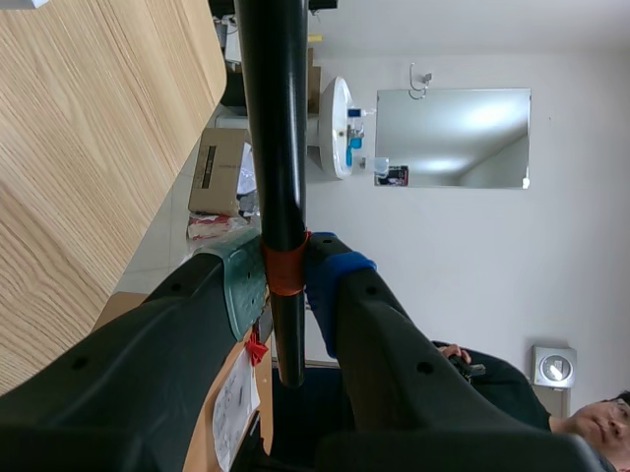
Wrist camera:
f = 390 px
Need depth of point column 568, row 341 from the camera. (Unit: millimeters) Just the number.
2234

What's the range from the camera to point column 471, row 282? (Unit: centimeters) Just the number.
232.1

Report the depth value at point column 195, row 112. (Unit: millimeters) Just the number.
515

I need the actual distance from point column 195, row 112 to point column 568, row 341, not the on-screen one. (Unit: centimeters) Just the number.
249.4

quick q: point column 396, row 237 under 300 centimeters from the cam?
Yes.

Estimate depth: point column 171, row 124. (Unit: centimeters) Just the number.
45.6

